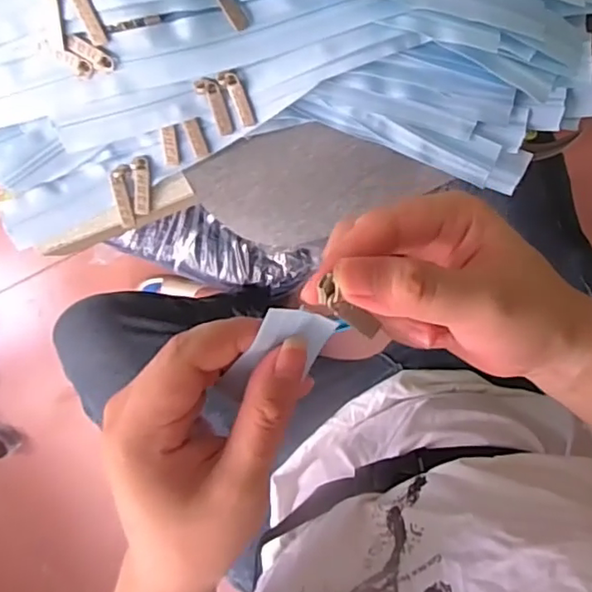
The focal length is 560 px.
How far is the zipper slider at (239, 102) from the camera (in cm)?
36.0
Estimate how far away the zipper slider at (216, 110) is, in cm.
36.2
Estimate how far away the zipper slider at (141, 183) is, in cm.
38.0
